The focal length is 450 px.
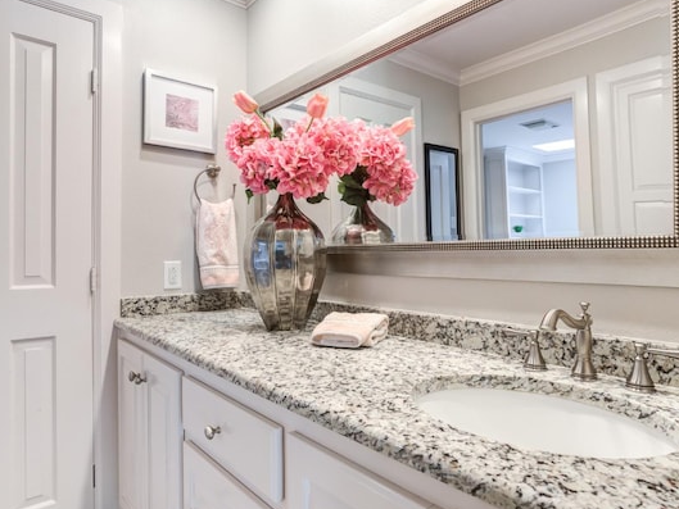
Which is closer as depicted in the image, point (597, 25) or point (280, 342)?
point (597, 25)

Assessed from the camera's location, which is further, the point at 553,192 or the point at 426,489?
the point at 553,192

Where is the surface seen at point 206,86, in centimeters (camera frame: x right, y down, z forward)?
(-55, -70, 190)

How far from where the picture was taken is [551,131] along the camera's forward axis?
3.11 feet

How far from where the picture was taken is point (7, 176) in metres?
1.52

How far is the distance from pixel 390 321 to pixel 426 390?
49 cm

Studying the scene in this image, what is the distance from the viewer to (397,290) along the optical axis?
1.34 meters

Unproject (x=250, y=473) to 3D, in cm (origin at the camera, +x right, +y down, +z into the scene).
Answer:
(-17, 41, 86)

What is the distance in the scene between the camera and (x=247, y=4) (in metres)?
2.03

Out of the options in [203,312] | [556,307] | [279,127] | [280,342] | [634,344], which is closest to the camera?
[634,344]

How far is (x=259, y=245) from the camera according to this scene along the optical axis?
4.44ft

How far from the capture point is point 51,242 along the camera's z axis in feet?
5.21

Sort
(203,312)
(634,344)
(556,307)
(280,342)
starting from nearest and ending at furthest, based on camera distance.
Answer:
1. (634,344)
2. (556,307)
3. (280,342)
4. (203,312)

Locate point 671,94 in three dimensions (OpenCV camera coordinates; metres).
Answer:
(0.57, -0.28, 0.75)

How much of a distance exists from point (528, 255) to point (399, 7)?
2.72ft

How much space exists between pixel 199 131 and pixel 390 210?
0.98 meters

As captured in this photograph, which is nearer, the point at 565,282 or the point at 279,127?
the point at 565,282

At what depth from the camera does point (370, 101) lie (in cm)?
141

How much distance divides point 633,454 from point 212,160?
1.76 metres

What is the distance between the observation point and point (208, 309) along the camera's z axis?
189 centimetres

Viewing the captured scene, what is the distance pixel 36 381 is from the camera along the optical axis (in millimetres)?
1563

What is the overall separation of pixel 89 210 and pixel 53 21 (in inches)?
25.9

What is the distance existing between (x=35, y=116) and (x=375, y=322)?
4.41 ft
